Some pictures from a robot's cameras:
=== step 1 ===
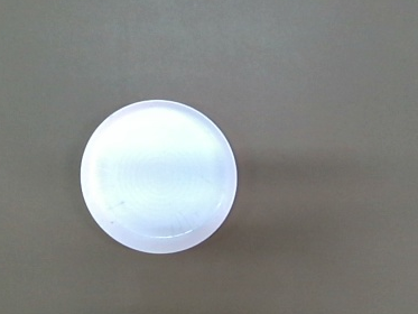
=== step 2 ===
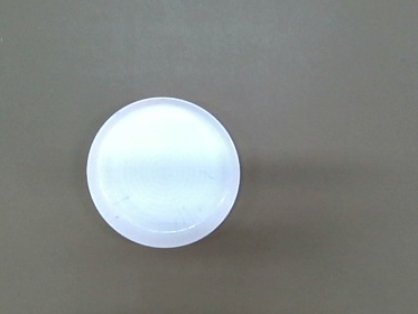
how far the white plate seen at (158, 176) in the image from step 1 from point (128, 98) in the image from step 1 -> 9.9 cm
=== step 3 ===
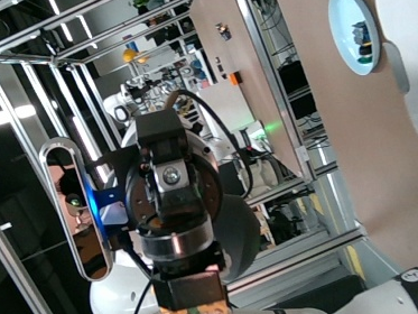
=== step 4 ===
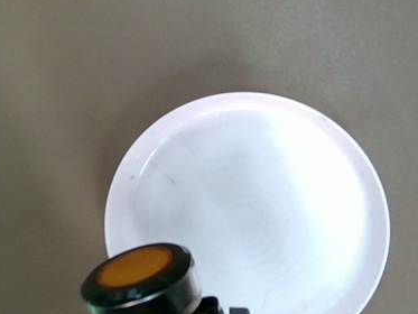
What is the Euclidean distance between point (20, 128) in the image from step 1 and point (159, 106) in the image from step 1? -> 17.0 cm
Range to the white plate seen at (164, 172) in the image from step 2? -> 53.7 cm
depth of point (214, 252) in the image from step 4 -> 29.9 cm
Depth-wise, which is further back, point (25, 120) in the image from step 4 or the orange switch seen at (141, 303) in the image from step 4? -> point (25, 120) in the image from step 4
